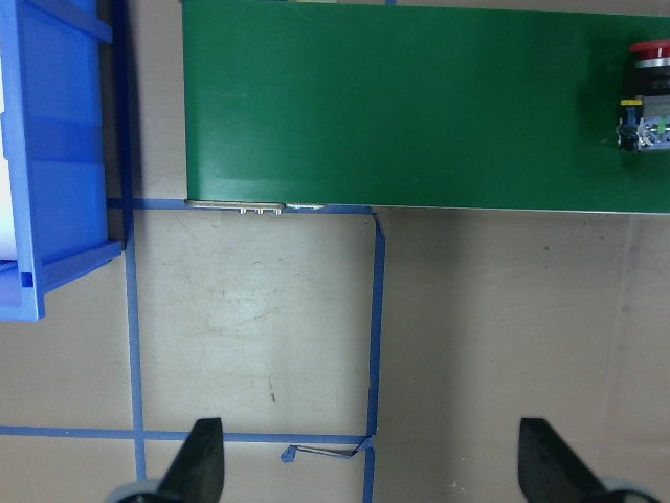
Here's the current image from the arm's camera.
Identify whichever of pixel (72, 456) and pixel (88, 129) lies farther from the camera. Answer: pixel (72, 456)
Identify whichever of pixel (604, 441) and pixel (73, 266) lies farther from the camera. Answer: pixel (604, 441)
Identify whichever of pixel (318, 412) and pixel (250, 200) lies farther from the camera. Answer: pixel (318, 412)
Estimate the camera's range to pixel (584, 131). I need it in cm. Answer: 38.1 cm
I'm wondering how far pixel (318, 412) is from pixel (73, 266). I need it in cm. Answer: 26.8 cm
